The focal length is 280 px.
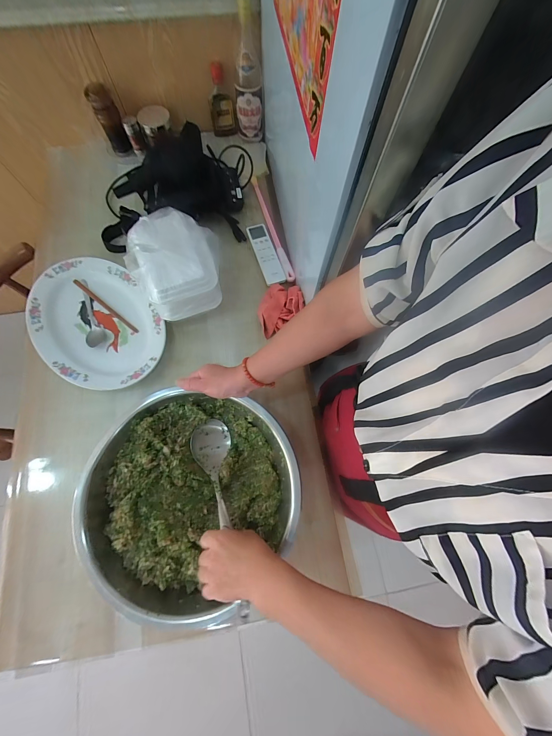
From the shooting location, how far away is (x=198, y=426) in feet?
1.715

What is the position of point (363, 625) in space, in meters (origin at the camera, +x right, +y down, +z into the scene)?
(0.084, 0.248, 0.269)

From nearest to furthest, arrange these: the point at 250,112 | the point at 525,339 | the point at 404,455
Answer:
the point at 525,339
the point at 404,455
the point at 250,112

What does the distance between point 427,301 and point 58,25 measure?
95.8 cm

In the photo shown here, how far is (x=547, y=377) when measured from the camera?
0.517 feet

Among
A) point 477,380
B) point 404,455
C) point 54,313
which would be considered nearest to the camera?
point 477,380

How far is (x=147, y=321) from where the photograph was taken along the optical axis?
623 millimetres

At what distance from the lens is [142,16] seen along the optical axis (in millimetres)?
632

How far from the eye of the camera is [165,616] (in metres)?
0.404

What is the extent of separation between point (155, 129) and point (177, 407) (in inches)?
30.64

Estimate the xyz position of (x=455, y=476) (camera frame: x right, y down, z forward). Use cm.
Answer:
(14.1, 8.5, 21.9)

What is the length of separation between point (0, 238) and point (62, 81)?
71.4 cm

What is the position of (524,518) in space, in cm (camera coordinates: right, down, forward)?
(15.9, 9.6, 17.9)

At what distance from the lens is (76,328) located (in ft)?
2.064

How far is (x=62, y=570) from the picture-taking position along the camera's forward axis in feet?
1.624

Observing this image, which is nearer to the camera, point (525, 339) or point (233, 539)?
point (525, 339)

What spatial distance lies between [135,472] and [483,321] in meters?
0.530

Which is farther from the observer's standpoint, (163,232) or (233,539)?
(163,232)

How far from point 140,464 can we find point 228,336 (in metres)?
0.331

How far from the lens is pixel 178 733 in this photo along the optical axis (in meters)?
1.073

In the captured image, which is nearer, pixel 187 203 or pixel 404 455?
pixel 404 455

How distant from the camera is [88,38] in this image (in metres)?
0.611

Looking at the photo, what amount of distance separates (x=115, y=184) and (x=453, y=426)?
0.979 meters
